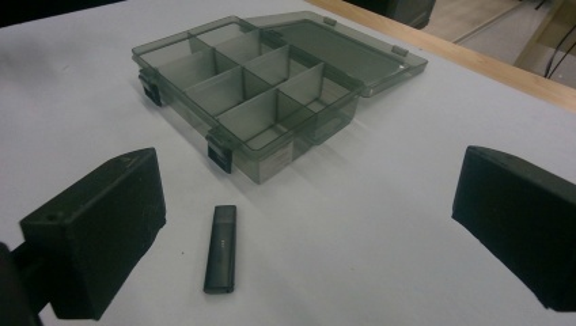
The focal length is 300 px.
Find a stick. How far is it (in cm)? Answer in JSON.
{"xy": [224, 247], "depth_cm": 19.3}
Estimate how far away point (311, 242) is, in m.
0.21
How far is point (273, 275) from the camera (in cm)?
19.0
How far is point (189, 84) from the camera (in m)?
0.30
